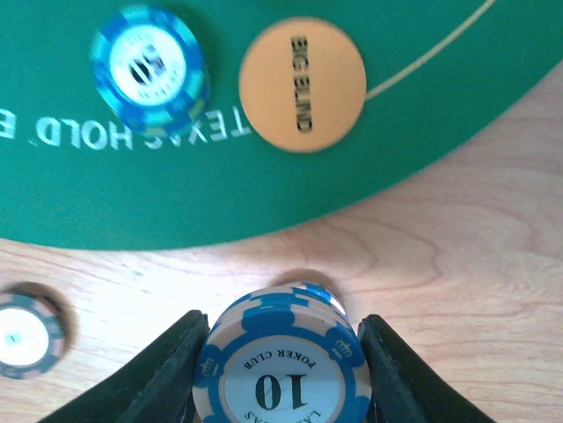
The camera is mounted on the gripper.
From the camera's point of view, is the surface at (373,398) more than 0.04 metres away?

Yes

